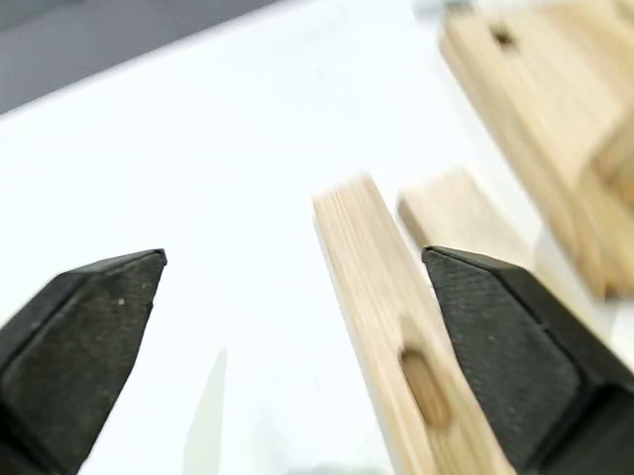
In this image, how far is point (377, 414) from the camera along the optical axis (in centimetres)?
12.3

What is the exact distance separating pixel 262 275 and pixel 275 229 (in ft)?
0.10

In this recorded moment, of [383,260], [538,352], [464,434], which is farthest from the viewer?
[383,260]

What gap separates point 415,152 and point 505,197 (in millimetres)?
57

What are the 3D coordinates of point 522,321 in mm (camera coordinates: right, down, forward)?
(40, 14, 58)

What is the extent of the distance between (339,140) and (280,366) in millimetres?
149

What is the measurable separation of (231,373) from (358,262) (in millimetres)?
80

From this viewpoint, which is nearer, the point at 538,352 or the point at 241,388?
the point at 538,352

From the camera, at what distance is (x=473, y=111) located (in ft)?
0.65

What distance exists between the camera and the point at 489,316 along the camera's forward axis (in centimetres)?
6.7

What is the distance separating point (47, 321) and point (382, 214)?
139 mm

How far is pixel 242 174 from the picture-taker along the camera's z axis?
8.15 inches

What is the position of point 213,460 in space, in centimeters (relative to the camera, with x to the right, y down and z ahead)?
(-4.1, 8.7, 12.4)

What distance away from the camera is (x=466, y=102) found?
20.2 cm

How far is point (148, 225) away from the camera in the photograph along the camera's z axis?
20.0 centimetres

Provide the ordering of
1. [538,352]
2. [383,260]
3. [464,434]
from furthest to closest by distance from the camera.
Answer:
[383,260] → [464,434] → [538,352]

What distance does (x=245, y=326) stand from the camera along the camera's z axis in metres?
0.15

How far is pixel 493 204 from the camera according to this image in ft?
0.48

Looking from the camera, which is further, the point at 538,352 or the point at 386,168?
the point at 386,168

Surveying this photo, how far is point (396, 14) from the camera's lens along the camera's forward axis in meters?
0.27

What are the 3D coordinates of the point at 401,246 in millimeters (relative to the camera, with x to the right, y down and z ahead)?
(44, -1, 148)

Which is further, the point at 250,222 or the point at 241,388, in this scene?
the point at 250,222

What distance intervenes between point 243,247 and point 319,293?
5.5cm
